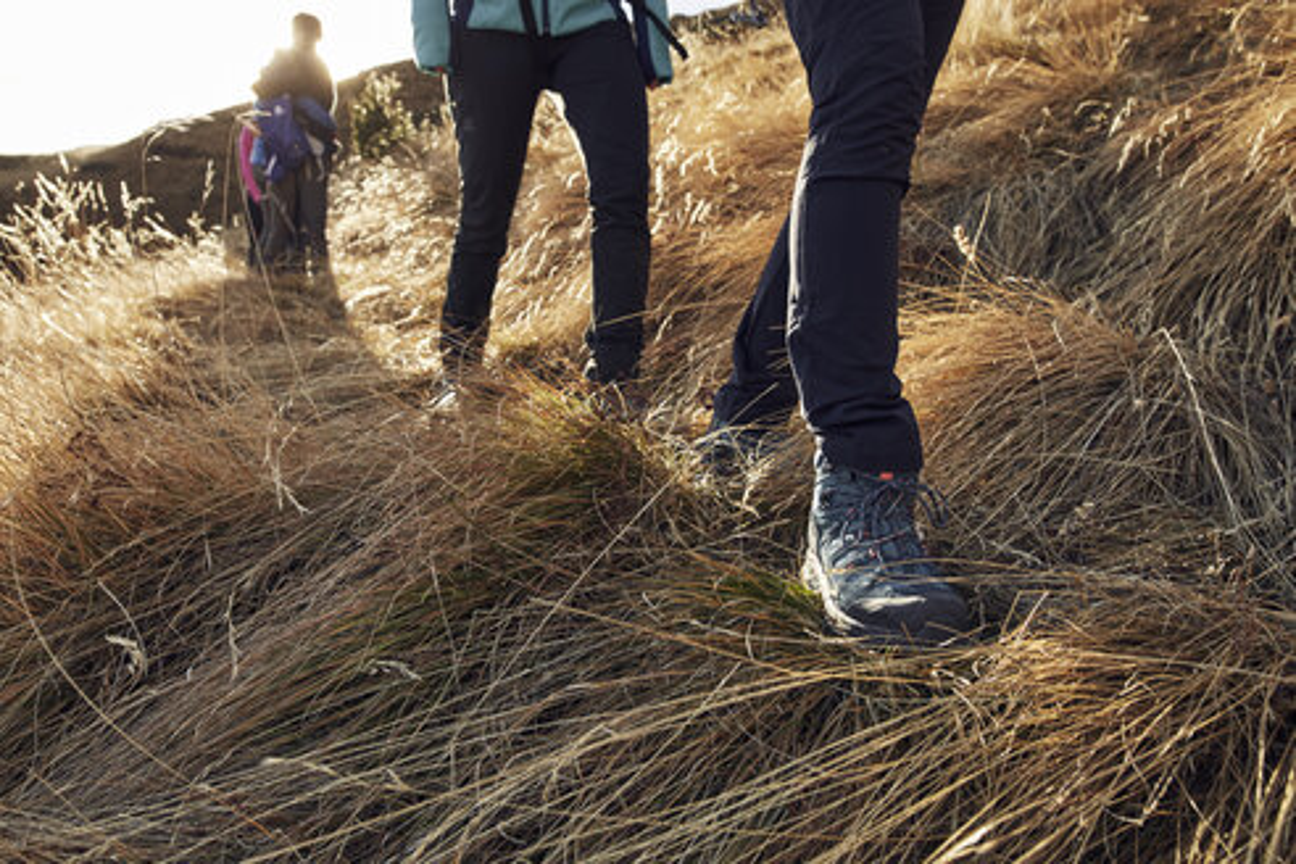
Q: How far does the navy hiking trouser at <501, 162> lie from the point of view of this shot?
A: 2.61 meters
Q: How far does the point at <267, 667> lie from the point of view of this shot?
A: 1.66 meters
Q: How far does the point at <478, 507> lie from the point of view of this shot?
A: 1.81 meters
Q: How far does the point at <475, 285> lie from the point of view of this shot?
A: 2.73 meters
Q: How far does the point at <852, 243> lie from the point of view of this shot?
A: 1.64 meters
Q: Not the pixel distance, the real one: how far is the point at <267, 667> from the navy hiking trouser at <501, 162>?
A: 1.37 meters
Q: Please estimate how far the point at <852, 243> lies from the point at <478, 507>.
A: 0.71 meters
